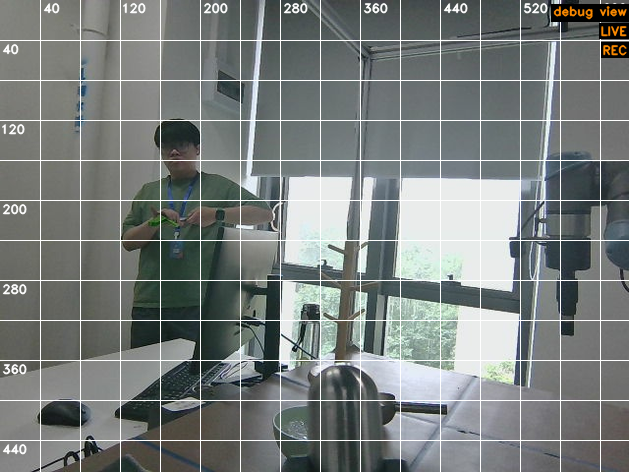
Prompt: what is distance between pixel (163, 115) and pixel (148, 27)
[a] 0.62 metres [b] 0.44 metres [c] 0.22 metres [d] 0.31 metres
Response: b

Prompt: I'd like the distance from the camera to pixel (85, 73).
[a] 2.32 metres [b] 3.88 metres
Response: a

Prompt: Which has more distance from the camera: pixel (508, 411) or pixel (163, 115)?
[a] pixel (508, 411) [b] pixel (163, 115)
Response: b

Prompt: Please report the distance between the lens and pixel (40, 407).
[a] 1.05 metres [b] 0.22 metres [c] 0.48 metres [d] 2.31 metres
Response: a

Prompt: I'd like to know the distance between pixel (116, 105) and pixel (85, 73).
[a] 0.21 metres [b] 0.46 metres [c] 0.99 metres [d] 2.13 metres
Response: a

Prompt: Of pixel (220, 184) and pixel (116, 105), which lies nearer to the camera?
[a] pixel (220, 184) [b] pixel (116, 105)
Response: a

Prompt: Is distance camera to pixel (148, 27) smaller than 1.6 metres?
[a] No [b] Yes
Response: a

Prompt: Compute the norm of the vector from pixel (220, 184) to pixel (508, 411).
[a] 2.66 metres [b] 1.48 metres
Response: b

